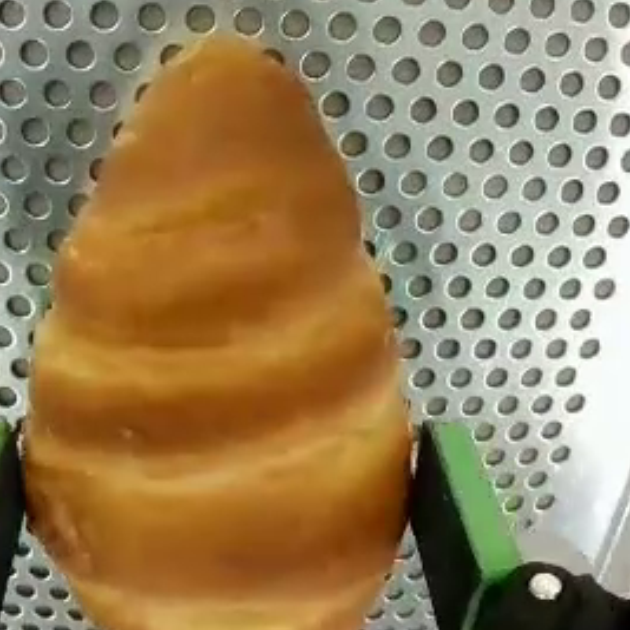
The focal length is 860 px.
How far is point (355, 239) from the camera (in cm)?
13.1
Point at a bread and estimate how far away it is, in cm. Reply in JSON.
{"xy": [218, 449], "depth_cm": 12.2}
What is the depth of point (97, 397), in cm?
12.6
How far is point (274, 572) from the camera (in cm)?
12.3
